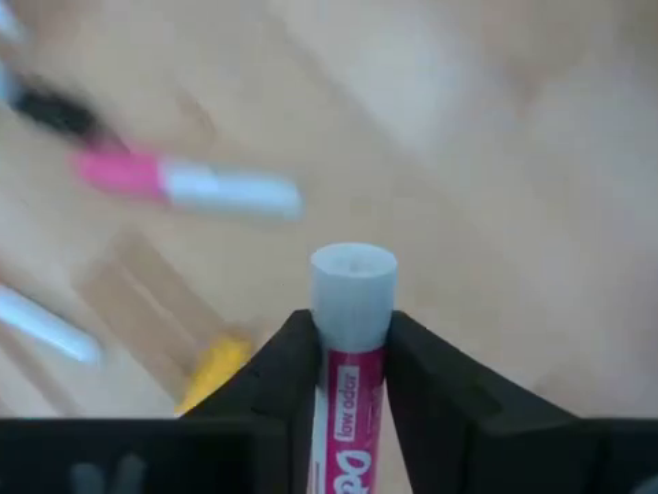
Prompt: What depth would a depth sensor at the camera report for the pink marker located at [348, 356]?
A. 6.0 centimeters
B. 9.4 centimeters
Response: B.

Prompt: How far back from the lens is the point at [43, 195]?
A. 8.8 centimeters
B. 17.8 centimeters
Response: B.

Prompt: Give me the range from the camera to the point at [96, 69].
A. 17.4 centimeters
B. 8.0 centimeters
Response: A.

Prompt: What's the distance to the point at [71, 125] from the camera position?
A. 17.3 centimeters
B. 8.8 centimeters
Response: A.

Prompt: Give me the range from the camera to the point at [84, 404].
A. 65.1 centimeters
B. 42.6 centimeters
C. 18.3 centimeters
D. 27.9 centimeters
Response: C.

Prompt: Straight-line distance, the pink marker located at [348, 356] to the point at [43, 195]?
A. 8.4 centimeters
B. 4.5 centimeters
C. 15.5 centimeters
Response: C.

